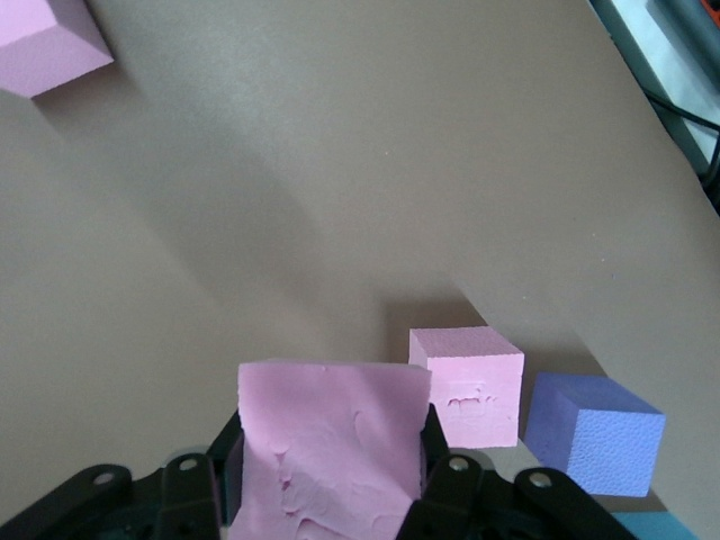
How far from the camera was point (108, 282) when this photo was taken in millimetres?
299

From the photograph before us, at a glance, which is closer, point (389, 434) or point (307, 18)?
point (389, 434)

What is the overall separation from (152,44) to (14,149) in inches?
4.45

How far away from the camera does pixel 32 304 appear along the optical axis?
0.976ft

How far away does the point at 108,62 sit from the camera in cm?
27.6

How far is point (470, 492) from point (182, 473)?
7.2 centimetres

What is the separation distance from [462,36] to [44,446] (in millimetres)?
413

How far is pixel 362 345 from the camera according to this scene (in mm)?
319

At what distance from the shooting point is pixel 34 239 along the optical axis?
29.1cm

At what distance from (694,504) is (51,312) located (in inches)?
20.64

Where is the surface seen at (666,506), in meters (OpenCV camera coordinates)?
(0.253, 0.194, 0.361)

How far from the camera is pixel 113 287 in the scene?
11.80 inches

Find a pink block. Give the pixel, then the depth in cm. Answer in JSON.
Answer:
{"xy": [333, 444], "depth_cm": 13.2}

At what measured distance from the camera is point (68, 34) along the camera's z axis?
0.753ft

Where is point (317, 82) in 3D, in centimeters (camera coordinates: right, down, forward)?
(-3.0, -12.7, 28.7)

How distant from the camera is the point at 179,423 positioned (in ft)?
1.048

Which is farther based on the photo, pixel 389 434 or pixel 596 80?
pixel 596 80

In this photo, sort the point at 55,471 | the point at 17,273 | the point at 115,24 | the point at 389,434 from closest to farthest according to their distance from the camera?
the point at 389,434
the point at 115,24
the point at 17,273
the point at 55,471
